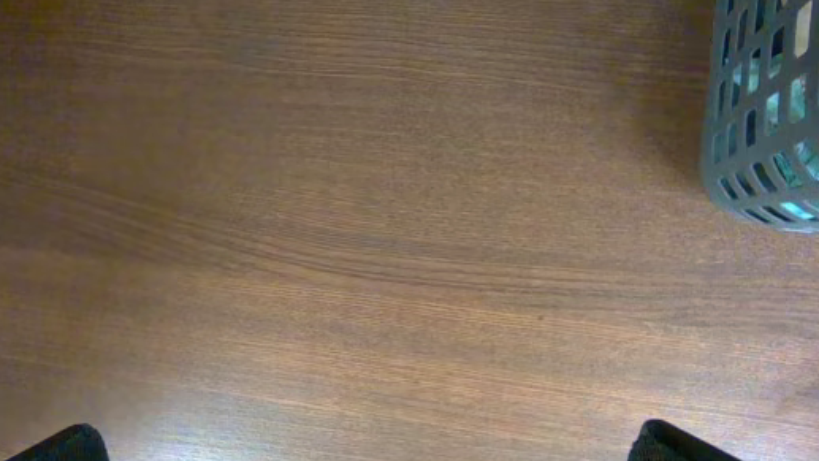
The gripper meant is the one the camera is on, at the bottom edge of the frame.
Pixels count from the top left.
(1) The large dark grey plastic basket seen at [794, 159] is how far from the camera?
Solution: 250 millimetres
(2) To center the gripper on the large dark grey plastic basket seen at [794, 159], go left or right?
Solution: right
